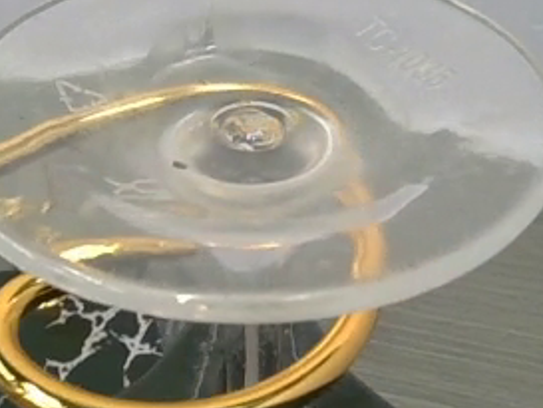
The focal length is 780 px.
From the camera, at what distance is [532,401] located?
15.90 inches

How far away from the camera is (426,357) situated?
42.7 centimetres

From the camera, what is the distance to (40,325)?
0.428 meters

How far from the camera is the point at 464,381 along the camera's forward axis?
16.34 inches

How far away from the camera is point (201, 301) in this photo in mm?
68

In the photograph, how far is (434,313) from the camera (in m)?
0.450

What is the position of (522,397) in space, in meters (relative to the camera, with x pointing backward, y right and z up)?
(-0.406, 0.131, -0.101)

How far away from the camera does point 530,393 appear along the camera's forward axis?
0.407 metres

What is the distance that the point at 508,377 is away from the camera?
1.362 ft

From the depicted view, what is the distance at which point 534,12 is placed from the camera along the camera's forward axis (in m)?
0.492
